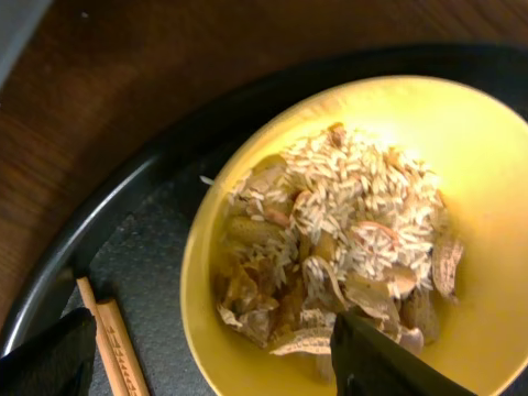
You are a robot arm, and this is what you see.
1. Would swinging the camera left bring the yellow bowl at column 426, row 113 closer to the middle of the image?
No.
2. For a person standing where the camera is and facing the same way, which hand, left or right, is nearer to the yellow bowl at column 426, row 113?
Right.
